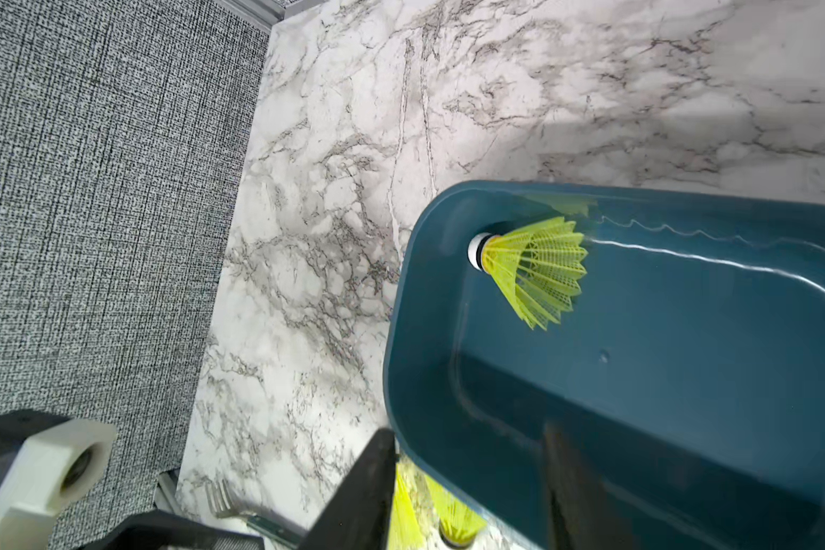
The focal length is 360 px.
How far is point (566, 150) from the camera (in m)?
0.258
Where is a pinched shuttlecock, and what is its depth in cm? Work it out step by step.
Position in the image: (534, 258)
Opposite edges: (502, 292), (573, 229)
Span in pixels = √((573 − 502)² + (292 − 229)²) = 95 px
Actual span ≈ 5.8 cm
Distance = focal length × actual span ÷ span in pixels = 360 × 5.8 ÷ 95 = 22.0 cm
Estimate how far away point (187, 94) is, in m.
0.553
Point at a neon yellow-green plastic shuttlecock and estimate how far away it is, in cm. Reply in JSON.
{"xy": [463, 525], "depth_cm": 22.2}
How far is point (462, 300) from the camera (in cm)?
28.3
